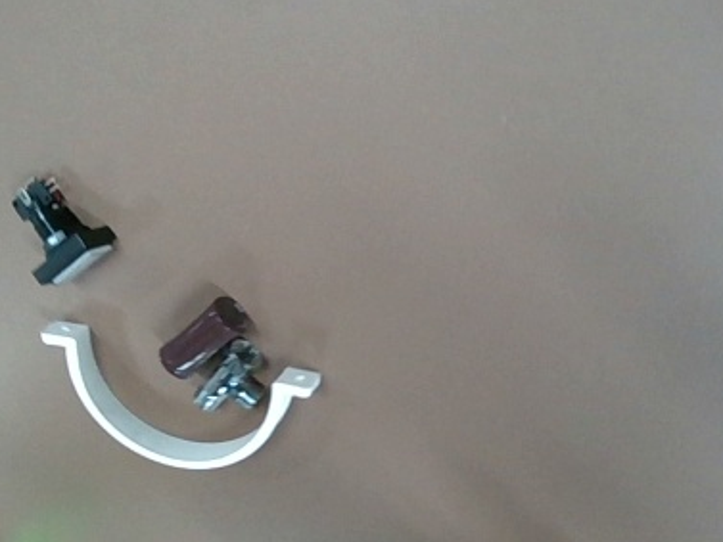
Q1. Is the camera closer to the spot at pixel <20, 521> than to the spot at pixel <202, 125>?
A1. nope

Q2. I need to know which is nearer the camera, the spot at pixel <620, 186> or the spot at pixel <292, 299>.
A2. The spot at pixel <620, 186> sits closer.

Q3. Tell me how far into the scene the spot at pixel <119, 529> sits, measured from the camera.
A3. The depth is 0.604 m.

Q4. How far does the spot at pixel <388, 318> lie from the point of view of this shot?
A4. The depth is 0.486 m.

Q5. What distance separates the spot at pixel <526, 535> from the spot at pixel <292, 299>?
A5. ~0.240 m

